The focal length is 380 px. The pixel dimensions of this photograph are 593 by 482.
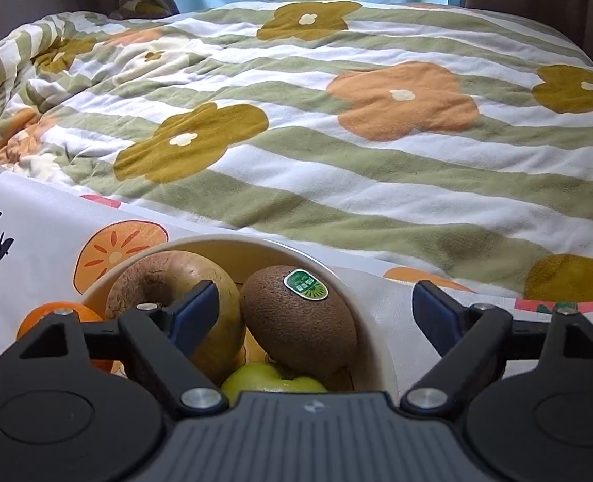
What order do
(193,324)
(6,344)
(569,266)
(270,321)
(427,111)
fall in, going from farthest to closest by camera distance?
(427,111)
(569,266)
(6,344)
(270,321)
(193,324)

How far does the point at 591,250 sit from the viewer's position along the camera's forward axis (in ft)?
1.280

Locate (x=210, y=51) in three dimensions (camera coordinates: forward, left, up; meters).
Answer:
(0.928, 0.237, 0.501)

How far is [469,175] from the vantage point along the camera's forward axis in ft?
1.696

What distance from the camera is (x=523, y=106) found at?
59.5 cm

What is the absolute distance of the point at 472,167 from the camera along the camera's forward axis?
1.734 ft

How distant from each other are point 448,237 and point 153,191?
442mm

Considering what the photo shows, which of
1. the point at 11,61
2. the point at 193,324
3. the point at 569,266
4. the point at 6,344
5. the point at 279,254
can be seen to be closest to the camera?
the point at 193,324

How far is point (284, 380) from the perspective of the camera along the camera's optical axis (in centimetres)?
14.7

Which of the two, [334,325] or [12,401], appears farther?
[334,325]

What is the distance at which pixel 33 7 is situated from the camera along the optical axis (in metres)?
1.095

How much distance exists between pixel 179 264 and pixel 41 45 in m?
1.278

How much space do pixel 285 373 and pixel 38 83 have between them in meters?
1.210

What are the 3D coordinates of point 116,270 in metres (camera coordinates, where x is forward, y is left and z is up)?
(0.226, 0.114, -0.021)

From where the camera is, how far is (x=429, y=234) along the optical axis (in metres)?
0.460

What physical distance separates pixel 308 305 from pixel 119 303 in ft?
0.296

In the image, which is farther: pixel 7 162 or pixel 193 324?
pixel 7 162

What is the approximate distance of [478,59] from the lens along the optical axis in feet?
2.296

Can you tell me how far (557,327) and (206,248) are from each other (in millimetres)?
194

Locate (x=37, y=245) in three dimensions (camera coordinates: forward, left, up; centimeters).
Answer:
(30.4, 24.4, -1.2)

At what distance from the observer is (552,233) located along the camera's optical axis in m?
0.421

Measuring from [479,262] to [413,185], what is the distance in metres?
0.156

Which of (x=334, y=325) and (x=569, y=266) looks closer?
(x=334, y=325)
